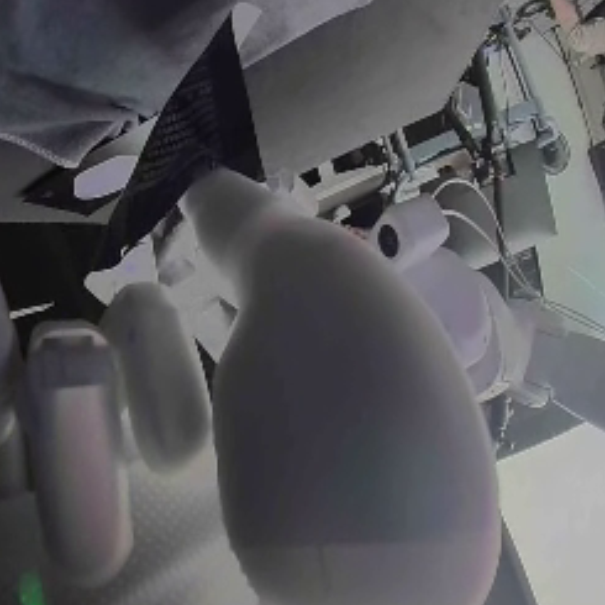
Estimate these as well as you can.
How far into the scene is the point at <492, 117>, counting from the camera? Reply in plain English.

Maybe 26.8 inches.

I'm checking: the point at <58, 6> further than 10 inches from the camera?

No

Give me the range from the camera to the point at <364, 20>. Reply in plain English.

10.5 inches or so.

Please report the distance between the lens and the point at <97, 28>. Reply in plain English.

It's roughly 5.6 inches from the lens.

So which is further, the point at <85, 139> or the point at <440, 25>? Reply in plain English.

The point at <440, 25> is deeper.

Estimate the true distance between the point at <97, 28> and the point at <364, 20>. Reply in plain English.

Best guess: 9.0 inches.

